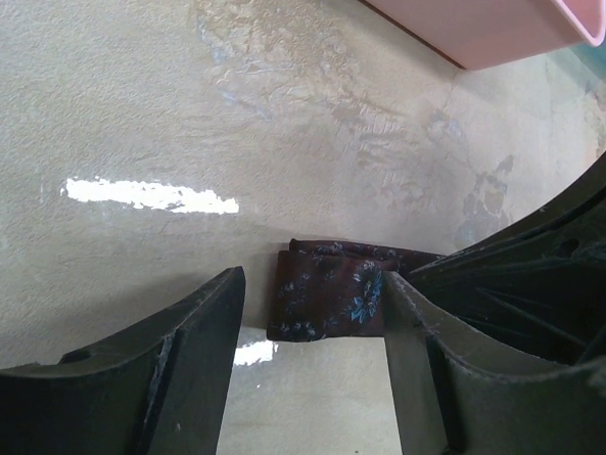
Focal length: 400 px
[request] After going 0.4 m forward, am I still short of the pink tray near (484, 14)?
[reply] No
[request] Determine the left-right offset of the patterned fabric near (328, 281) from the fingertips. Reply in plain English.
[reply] About 0.006 m to the right.
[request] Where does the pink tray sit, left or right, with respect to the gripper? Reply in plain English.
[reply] Looks like right.
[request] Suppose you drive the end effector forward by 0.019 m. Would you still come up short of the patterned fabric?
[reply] No
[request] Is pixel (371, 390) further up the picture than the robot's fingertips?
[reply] No.
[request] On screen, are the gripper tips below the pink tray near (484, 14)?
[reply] Yes.
